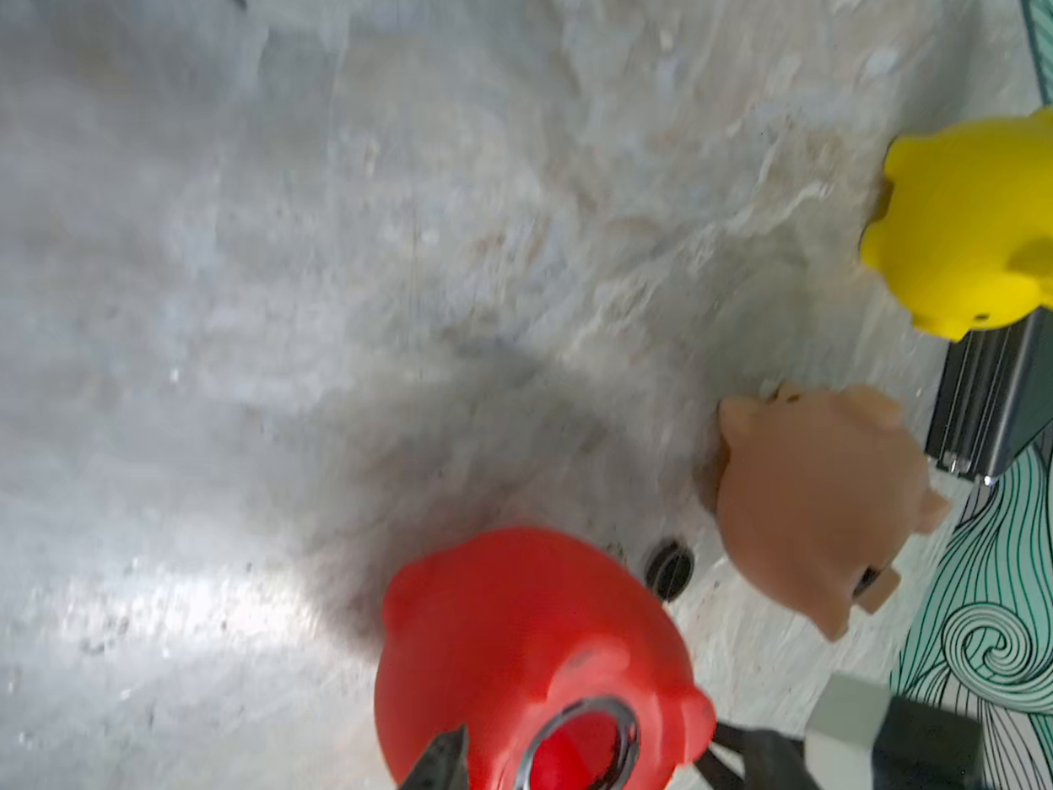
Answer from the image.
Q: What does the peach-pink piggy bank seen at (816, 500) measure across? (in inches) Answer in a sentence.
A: The true width of the peach-pink piggy bank seen at (816, 500) is 4.4 inches.
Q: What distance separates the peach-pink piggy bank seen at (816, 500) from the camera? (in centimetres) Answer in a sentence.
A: The z-distance from the camera to the peach-pink piggy bank seen at (816, 500) is 27.6 centimetres.
